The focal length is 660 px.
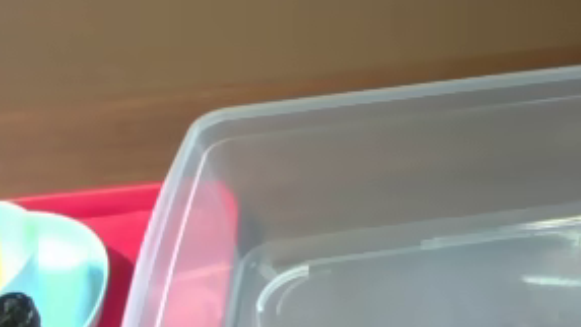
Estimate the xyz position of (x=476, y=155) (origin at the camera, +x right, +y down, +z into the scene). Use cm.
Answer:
(10.6, -0.5, 36.7)

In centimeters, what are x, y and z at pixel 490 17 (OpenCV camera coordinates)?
(18.9, -13.7, 59.6)

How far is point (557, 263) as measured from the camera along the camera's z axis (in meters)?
0.36

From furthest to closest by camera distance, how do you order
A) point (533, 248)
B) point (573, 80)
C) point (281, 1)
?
point (281, 1)
point (533, 248)
point (573, 80)

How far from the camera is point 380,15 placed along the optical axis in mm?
600

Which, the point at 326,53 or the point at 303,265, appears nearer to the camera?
the point at 303,265

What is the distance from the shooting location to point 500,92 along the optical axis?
0.34m

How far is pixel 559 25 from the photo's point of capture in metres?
0.60

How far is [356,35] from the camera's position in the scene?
2.009 feet

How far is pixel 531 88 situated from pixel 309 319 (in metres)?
0.17

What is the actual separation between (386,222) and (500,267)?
0.07 m

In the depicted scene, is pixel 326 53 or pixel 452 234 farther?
pixel 326 53

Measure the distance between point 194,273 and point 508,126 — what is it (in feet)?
0.60

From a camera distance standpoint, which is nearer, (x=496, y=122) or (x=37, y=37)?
(x=496, y=122)

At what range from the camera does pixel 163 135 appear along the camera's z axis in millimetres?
561

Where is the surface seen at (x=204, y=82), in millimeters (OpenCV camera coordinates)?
(-81, -79, 643)

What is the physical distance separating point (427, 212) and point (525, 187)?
0.06 meters

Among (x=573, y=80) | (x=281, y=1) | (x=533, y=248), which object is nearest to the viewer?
(x=573, y=80)

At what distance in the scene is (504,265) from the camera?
36.8 centimetres

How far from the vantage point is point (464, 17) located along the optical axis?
0.60 meters

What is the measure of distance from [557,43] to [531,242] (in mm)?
304

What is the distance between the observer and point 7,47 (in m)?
0.64

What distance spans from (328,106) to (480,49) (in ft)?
1.04
